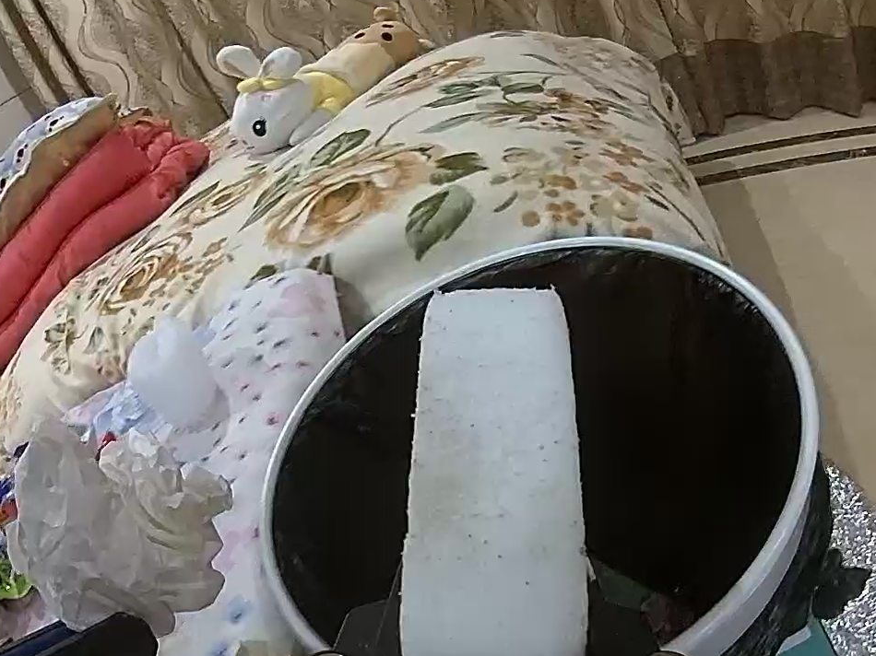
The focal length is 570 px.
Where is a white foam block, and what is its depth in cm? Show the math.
Pixel: (495, 522)
Edges: (409, 500), (581, 503)
Span in pixels = √((581 − 409)² + (503 − 500)²) = 172 px
Physical span ≈ 2.8 cm
Distance from the camera = focal length × physical span ÷ span in pixels = 570 × 2.8 ÷ 172 = 9.3 cm
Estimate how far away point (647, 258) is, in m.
0.225
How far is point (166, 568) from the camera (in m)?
0.129
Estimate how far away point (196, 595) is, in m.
0.135
